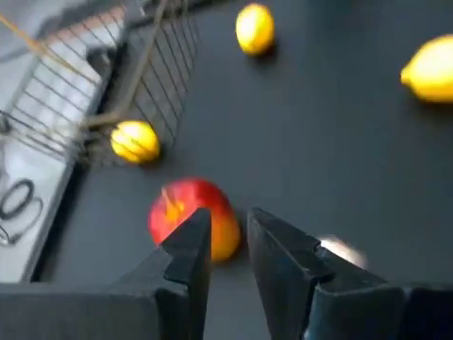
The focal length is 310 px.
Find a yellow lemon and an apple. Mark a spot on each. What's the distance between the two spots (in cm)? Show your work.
Yellow lemon: at (254, 27), depth ≈ 39.4 cm
Apple: at (192, 194), depth ≈ 26.1 cm
Gap across the image ≈ 22.0 cm
Depth gap = 39.4 - 26.1 = 13.3 cm
Straight-line distance = √(gap across the image² + depth gap²) = √(22.0² + 13.3²) = 25.7 cm
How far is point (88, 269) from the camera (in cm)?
38.0
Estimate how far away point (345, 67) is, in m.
0.35
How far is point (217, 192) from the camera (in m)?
0.27
